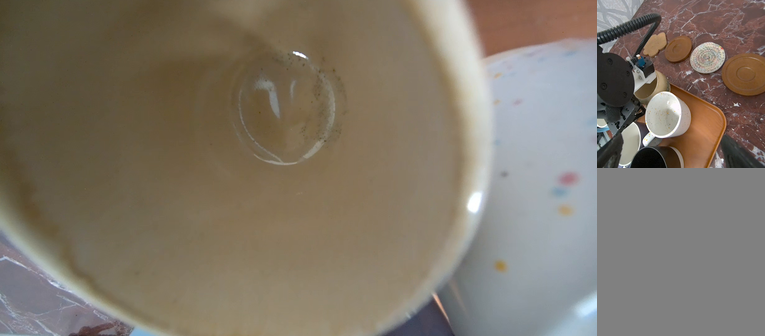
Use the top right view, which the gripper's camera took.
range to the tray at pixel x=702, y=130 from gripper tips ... 20 cm
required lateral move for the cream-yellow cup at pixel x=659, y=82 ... Left
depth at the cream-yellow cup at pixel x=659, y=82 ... 26 cm
